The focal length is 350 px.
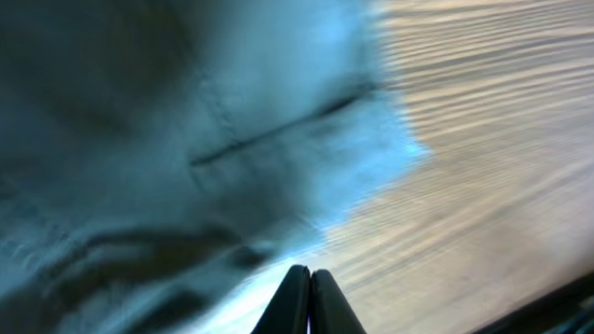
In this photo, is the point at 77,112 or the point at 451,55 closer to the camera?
the point at 77,112

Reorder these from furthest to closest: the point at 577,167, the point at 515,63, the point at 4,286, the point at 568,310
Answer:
the point at 568,310, the point at 577,167, the point at 515,63, the point at 4,286

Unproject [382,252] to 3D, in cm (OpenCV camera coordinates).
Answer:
(4.7, 4.7, 19.0)

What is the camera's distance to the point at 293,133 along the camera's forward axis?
12.0cm

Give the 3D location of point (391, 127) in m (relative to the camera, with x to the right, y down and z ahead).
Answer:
(0.038, -0.016, 0.137)

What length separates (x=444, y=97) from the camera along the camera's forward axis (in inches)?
5.47

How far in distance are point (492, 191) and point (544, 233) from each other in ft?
0.37

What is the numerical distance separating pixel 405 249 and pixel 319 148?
0.10 metres

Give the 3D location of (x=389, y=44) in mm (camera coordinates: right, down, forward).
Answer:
(31, -41, 116)

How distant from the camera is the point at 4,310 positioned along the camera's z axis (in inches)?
4.68

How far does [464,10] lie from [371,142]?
57 mm

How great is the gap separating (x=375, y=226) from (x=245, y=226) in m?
0.07

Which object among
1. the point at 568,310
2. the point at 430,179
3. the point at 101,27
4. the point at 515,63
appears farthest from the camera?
the point at 568,310

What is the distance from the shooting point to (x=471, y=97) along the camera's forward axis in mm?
145

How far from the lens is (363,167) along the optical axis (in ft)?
0.47

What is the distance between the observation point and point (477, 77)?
139 mm

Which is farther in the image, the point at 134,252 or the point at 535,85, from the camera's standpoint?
the point at 535,85

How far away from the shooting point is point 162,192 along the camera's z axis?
115 mm

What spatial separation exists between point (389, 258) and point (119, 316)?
13.4 cm

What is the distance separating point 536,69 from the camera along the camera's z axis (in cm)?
14.9

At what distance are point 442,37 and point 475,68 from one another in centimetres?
2.6

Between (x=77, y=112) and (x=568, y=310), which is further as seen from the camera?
(x=568, y=310)

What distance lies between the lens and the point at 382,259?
19.4 cm
